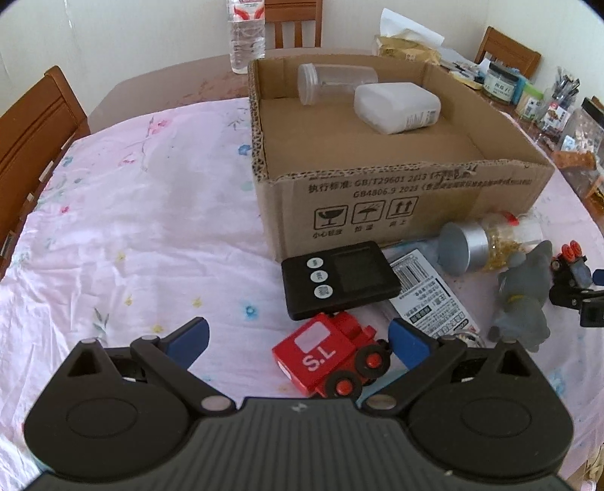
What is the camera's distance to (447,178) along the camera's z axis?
15.3cm

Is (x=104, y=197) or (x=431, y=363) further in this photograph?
(x=104, y=197)

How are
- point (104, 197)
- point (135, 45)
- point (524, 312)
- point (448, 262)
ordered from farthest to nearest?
1. point (135, 45)
2. point (104, 197)
3. point (448, 262)
4. point (524, 312)

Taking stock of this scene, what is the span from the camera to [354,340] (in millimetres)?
144

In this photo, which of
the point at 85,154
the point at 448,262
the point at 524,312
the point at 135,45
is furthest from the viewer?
the point at 135,45

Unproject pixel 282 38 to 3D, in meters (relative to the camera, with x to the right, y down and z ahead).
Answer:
(-0.070, -0.910, 0.931)

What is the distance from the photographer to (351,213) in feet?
0.543

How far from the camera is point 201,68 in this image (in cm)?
45.9

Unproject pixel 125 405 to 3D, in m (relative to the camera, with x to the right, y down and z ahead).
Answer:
(-0.042, 0.036, 0.051)

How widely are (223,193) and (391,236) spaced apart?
14.5 centimetres

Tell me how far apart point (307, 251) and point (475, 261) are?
0.382ft

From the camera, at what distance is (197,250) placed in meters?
0.203

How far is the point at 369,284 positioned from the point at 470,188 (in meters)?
0.099

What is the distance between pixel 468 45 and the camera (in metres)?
1.002

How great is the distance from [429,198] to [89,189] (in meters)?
0.333

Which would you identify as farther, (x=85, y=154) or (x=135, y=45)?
(x=135, y=45)

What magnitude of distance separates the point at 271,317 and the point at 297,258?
0.043 m

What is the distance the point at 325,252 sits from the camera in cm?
18.8

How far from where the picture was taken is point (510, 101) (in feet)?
1.359

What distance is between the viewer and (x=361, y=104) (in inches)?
10.85

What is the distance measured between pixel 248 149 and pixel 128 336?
0.211 meters

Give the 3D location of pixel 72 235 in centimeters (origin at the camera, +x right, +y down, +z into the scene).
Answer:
(-22.3, -1.9, 21.1)

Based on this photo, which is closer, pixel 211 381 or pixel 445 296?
pixel 211 381
